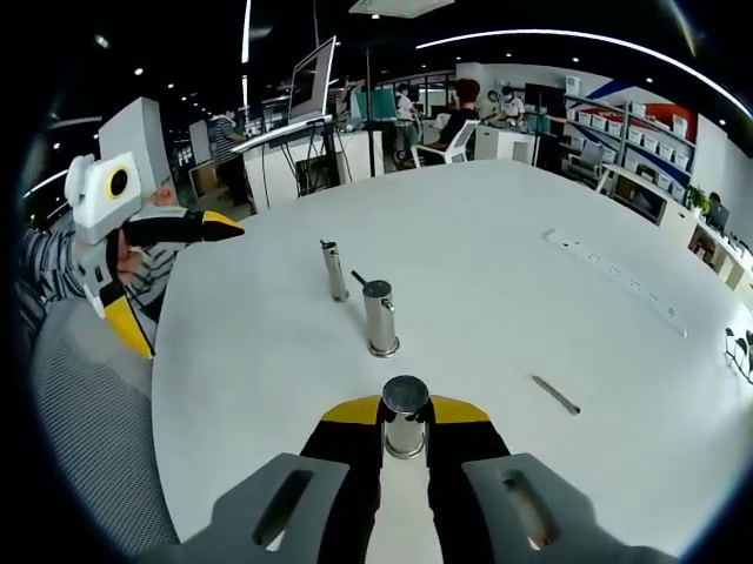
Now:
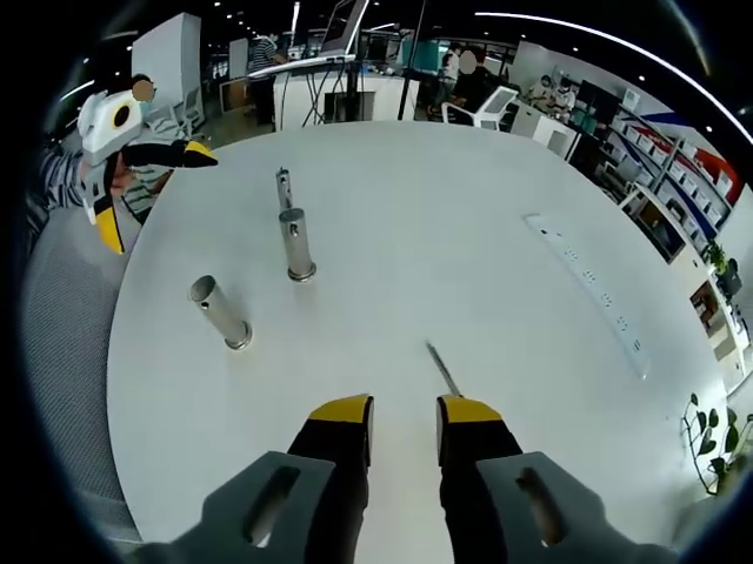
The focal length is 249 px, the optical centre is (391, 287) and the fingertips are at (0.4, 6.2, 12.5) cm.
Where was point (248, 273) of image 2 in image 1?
[315, 356]
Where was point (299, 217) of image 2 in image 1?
[388, 291]
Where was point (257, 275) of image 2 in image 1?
[328, 357]
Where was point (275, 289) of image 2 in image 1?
[361, 370]
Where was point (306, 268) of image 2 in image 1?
[391, 343]
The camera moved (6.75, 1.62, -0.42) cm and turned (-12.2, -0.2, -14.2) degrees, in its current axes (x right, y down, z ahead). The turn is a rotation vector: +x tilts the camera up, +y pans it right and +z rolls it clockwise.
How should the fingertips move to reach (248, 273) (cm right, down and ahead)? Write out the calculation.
Match in image 1: (315, 356)
Lens distortion: too large to triangulate
Depth ≈ 20.8 cm
Right of the camera ≈ -13.6 cm
Down from the camera ≈ -1.4 cm
Offset = (right, down, depth) - fingertips = (-13.6, -1.4, 20.8) - (0.4, 6.2, 12.5) = (-14.0, -7.6, 8.3) cm
Would the fingertips close on that exact spot? no
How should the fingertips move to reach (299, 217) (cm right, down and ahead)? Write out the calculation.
Match in image 1: (388, 291)
Lens distortion: too large to triangulate
Depth ≈ 16.5 cm
Right of the camera ≈ -6.6 cm
Down from the camera ≈ -5.0 cm
Offset = (right, down, depth) - fingertips = (-6.6, -5.0, 16.5) - (0.4, 6.2, 12.5) = (-7.0, -11.2, 4.0) cm
Would the fingertips close on that exact spot? no
